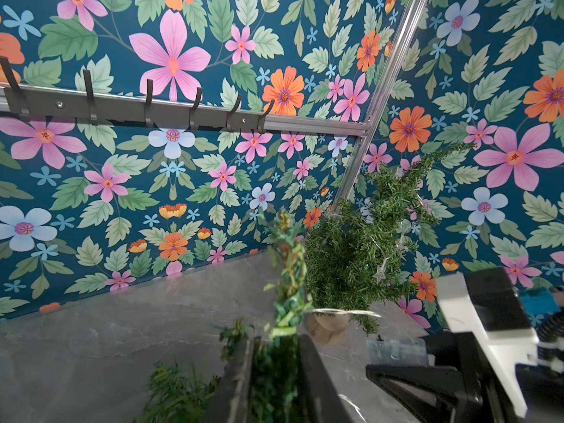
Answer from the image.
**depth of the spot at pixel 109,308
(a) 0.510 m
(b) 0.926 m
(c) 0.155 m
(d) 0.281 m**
(a)

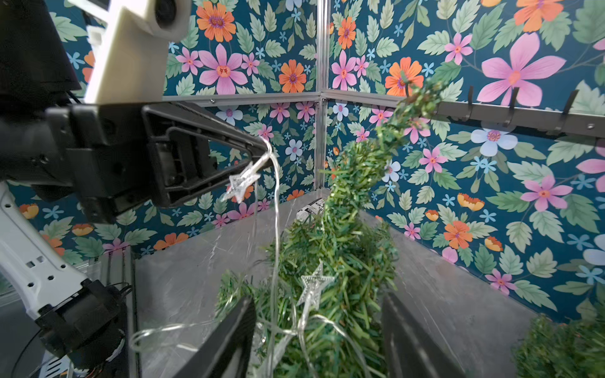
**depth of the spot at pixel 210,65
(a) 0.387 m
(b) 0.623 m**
(b)

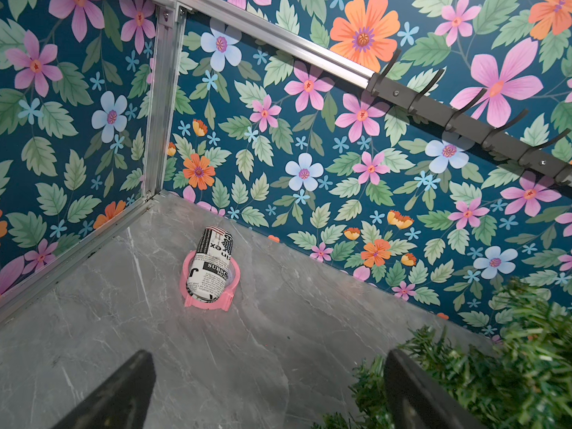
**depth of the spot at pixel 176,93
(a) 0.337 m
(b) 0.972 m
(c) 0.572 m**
(c)

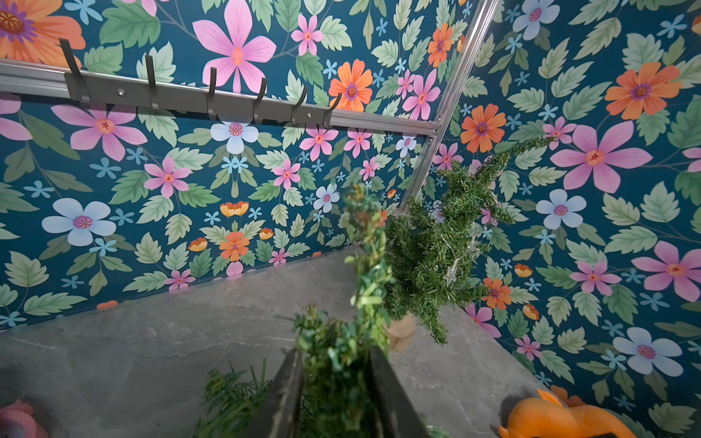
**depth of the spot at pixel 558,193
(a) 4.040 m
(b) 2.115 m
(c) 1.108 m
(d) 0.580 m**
(d)

